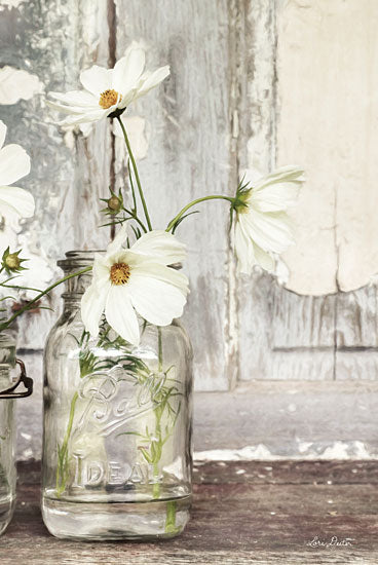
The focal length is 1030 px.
How long is the jar base at [115, 519] in reality?
[A] 4.7cm
[B] 2.5cm
[C] 9.0cm
[D] 17.1cm

C

Which would need a longer box to fit in, the ball mason jar at [114, 426] or the white petal at [156, 300]?
[A] the ball mason jar
[B] the white petal

A

Before I do anything, I need to know how wide the ball mason jar at [114, 426] is.
[A] 9.3cm
[B] 4.5cm
[C] 6.5cm

A

How much jaw opening does the white petal at [156, 300] require?
[A] 1.3cm
[B] 2.4cm

B

Find the distance between the ball mason jar at [114, 426] and the camera.
[A] 14.7cm
[B] 138.2cm
[C] 31.0cm
[D] 65.4cm

D

Along the viewing direction, how far away is the white petal at [156, 300]?
[A] 277.3cm
[B] 128.6cm
[C] 59.6cm
[D] 597.9cm

C

